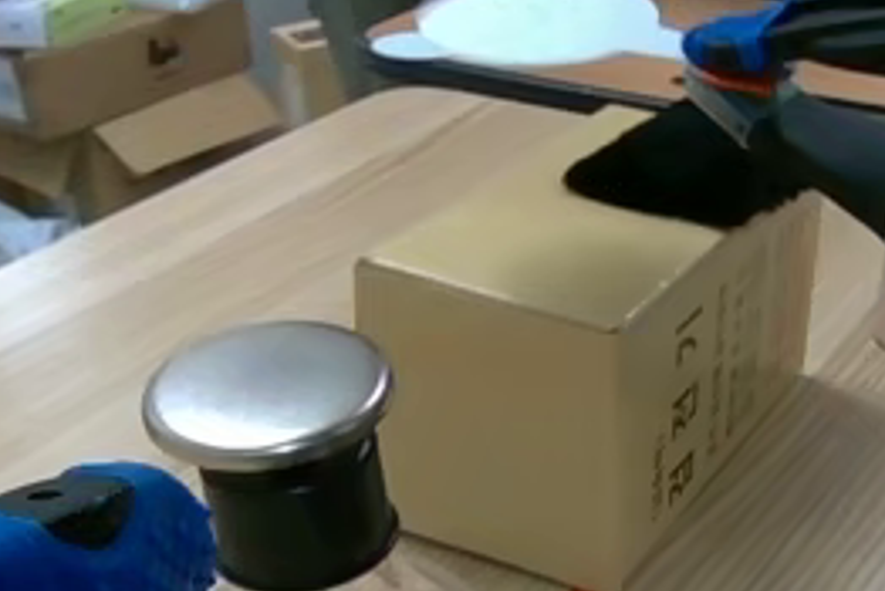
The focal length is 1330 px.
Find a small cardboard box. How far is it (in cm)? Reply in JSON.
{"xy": [136, 62], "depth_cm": 218.2}
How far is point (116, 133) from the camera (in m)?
2.156
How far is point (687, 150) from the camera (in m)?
0.476
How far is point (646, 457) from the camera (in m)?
0.432
